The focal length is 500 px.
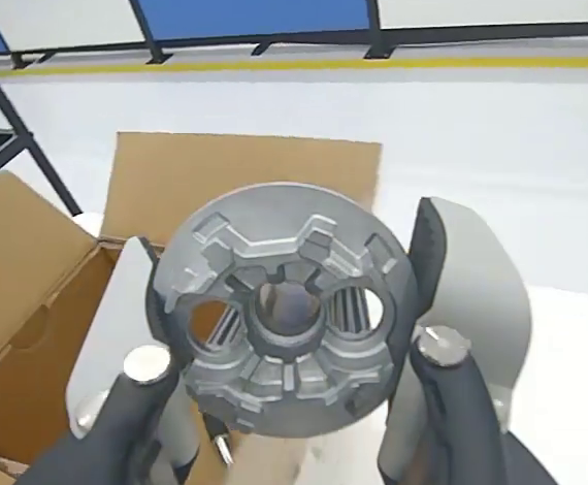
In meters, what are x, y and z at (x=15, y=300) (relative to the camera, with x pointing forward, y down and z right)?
(0.477, 0.059, -0.263)

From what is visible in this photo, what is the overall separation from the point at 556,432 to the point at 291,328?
1.387 ft

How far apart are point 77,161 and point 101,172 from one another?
197 mm

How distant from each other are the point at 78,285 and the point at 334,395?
1.547 ft

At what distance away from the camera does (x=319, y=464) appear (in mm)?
396

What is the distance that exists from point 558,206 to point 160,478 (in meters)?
1.558

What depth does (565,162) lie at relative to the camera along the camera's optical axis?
154.9 cm

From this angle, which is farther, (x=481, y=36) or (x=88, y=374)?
(x=481, y=36)

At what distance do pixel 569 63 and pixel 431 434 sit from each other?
2.292 metres

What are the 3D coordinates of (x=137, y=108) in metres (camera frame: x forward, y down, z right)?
(2.466, -0.634, -0.792)

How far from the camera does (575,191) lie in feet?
4.756

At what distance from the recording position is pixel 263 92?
231.5cm

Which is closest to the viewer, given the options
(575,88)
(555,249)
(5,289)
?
(5,289)

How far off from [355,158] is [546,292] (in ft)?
0.895

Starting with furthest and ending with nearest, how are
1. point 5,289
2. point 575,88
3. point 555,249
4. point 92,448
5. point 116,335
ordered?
1. point 575,88
2. point 555,249
3. point 5,289
4. point 116,335
5. point 92,448

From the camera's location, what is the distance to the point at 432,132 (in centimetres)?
181.6

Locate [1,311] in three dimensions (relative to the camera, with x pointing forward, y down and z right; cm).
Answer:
(46.8, 6.7, -27.2)

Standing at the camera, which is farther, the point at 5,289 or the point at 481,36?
the point at 481,36

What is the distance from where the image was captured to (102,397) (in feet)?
0.281

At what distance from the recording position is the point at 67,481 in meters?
0.072

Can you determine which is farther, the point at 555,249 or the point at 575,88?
the point at 575,88

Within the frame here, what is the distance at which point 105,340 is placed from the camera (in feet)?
0.320

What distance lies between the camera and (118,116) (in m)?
2.462
